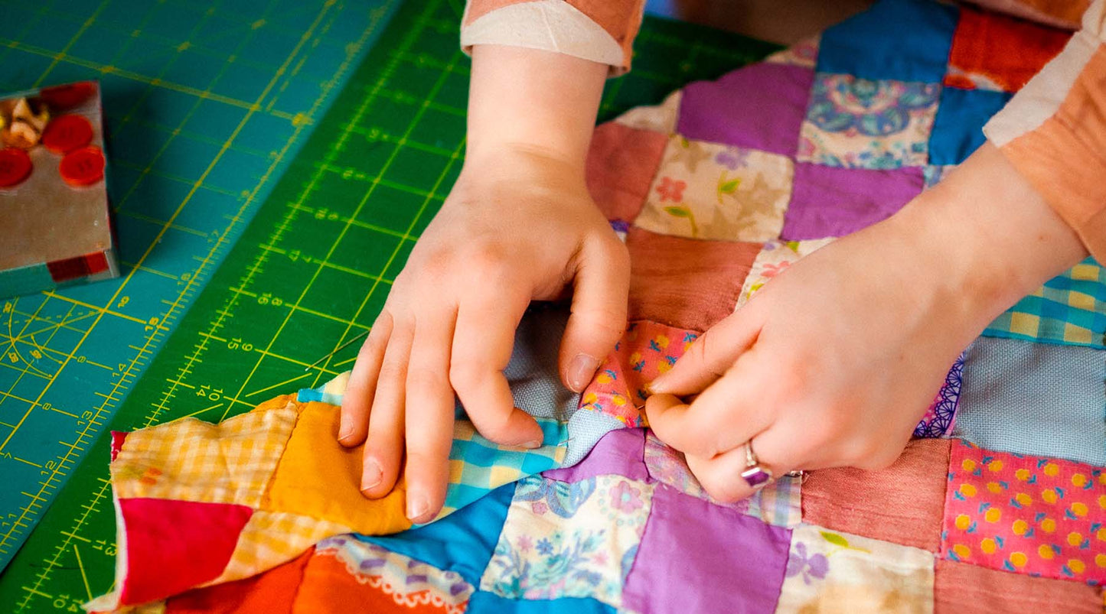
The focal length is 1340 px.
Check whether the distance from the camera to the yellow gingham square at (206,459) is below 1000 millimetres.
yes
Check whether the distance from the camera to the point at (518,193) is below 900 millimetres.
yes
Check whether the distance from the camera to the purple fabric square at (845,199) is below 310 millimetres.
no
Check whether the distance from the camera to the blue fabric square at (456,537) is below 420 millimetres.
no
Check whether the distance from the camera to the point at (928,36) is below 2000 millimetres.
yes
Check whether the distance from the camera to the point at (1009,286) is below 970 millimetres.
yes
